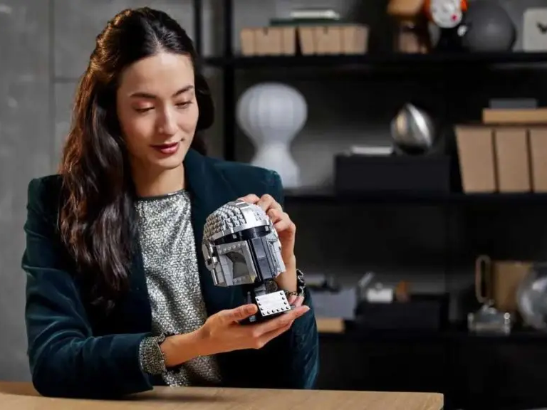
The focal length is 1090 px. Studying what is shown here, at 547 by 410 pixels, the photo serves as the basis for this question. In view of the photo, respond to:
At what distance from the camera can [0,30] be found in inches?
144

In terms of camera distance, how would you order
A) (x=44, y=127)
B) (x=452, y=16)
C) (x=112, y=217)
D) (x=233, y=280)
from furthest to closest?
(x=44, y=127), (x=452, y=16), (x=112, y=217), (x=233, y=280)

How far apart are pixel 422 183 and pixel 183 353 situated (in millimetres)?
1589

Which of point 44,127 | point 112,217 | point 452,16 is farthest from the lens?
point 44,127

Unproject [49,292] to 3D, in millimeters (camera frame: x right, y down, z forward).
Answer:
(-383, 151, 1855)

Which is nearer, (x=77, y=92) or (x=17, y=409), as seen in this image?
(x=17, y=409)

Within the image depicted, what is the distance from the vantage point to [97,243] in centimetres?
190

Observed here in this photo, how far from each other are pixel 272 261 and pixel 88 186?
0.52 meters

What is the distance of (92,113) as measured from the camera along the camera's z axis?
1.96m

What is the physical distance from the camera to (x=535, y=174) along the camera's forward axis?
3130mm

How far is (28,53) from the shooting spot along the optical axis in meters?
3.65

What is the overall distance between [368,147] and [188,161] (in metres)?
1.30

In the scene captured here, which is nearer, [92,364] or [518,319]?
[92,364]

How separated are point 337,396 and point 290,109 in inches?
66.0

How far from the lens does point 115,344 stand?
1.75 metres

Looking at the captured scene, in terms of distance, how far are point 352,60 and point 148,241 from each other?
4.47 feet

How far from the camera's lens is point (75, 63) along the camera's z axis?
143 inches

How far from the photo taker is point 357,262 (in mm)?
3499

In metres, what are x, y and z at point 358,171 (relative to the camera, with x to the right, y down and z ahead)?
(0.25, -0.10, 3.17)

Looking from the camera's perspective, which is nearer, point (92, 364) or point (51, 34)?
point (92, 364)

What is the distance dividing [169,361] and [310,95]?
1.90m

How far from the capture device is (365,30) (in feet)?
10.6

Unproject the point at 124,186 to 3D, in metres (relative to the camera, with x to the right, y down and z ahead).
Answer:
(-0.27, -0.03, 1.99)
